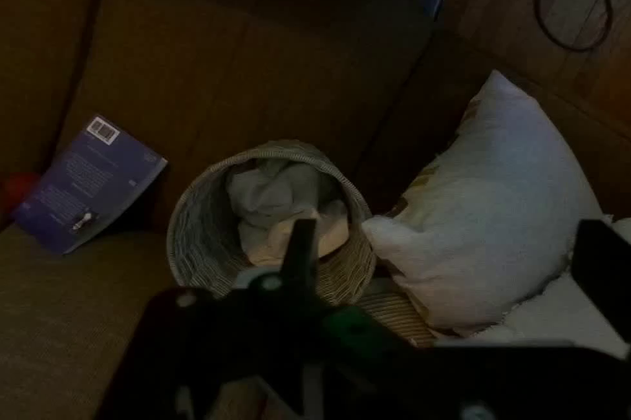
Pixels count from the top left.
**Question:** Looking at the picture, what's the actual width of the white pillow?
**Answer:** Approximately 24.4 cm.

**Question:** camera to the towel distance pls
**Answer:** Approximately 78.0 cm.

